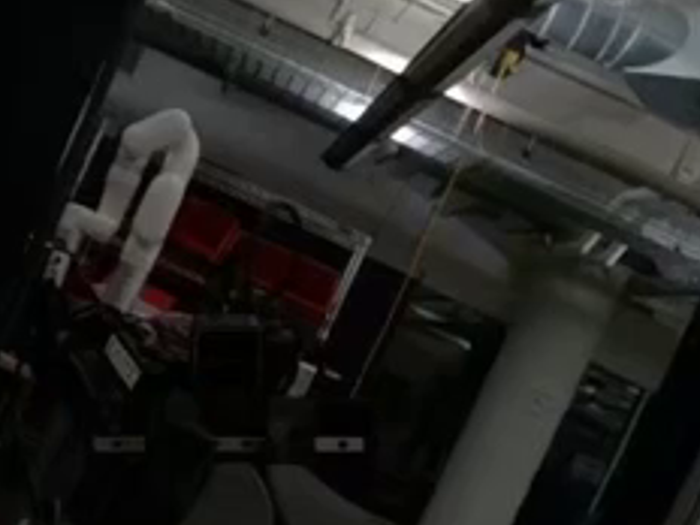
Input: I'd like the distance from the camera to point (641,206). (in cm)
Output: 549 cm
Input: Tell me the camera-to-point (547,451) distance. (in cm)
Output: 541 cm
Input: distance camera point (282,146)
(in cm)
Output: 535 cm
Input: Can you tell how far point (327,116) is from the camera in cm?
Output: 530 cm
